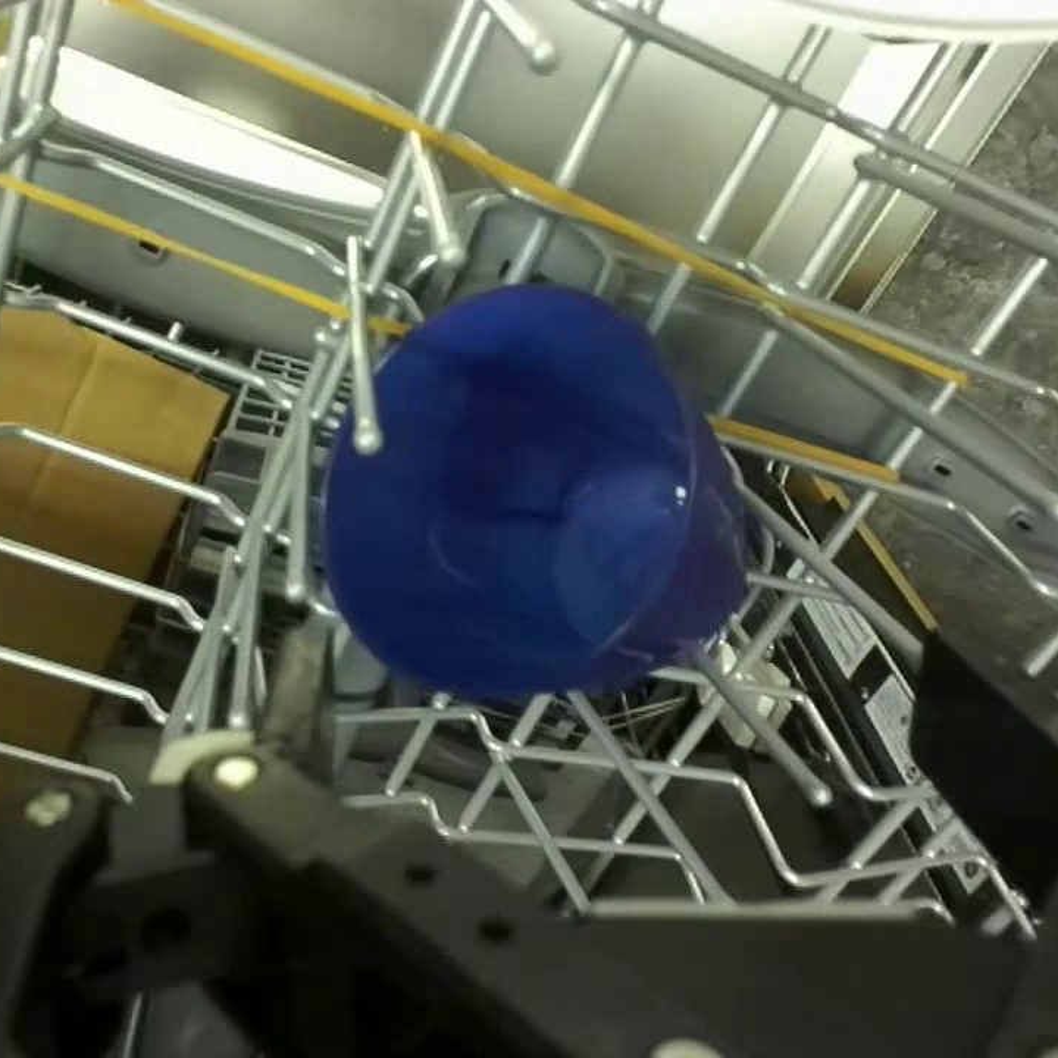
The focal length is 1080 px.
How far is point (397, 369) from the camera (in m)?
0.207
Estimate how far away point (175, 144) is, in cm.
23.7
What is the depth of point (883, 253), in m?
0.616
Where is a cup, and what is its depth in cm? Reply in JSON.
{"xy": [534, 498], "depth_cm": 22.0}
